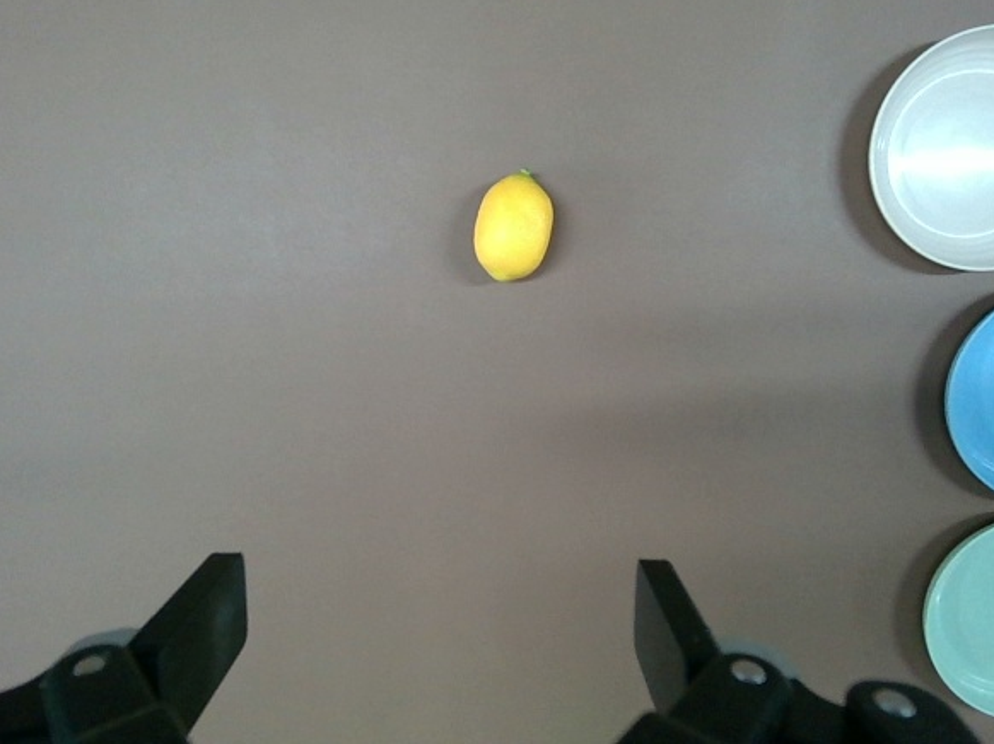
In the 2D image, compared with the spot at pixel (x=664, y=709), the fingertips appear higher.
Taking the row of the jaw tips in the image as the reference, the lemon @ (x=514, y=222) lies above it.
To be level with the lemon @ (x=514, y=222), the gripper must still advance 37 cm.
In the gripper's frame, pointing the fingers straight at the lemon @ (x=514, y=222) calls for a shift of 3 cm right and 12 cm up.
